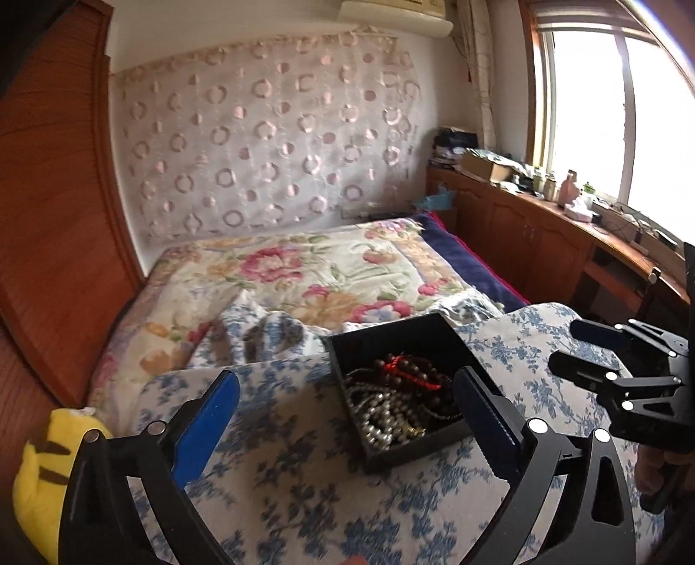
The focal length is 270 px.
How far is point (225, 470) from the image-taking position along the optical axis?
19.0 centimetres

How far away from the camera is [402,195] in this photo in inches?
81.29

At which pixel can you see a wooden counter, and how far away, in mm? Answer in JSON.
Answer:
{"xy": [543, 226], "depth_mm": 1098}

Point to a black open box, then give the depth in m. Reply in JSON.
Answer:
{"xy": [439, 330], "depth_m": 0.279}

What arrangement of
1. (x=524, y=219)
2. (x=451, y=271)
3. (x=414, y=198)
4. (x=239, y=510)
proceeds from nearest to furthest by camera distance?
(x=239, y=510) → (x=451, y=271) → (x=524, y=219) → (x=414, y=198)

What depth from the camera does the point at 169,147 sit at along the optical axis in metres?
1.37

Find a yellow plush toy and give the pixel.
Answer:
(39,470)

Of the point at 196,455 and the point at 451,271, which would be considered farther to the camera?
the point at 451,271

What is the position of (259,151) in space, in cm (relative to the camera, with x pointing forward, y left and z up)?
(162.0, 61.9, 101.5)

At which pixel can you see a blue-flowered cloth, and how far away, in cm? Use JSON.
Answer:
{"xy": [296, 470], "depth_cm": 19.8}

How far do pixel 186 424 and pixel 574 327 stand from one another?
260mm

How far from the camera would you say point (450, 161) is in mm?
1785

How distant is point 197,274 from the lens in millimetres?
1004

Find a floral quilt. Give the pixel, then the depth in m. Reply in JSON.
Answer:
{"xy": [304, 278], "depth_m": 0.983}

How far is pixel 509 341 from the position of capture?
0.31 metres

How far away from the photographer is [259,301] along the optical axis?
0.87m

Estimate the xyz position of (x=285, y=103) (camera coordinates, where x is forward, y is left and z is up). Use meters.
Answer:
(1.468, 0.431, 1.336)

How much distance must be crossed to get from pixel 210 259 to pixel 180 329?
0.48 m

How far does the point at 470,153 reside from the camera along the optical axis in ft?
4.97

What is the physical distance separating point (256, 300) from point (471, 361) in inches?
30.72

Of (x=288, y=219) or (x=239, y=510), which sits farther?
(x=288, y=219)

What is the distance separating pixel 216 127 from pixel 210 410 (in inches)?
78.53

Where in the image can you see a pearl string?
[382,417]
